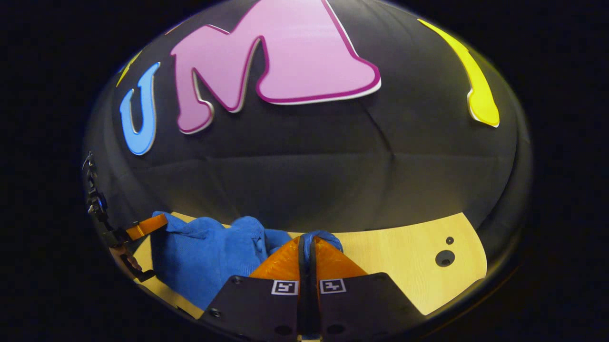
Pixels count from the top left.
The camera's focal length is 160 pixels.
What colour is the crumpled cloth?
Blue.

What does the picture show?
A gripper with orange fingers is over a light wooden table with a crumpled blue cloth, in front of a black backdrop with colourful letters.

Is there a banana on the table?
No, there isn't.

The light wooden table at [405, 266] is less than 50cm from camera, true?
yes

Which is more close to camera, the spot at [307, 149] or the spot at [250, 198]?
Should be the spot at [307, 149].

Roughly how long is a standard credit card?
About 8.6 cm.

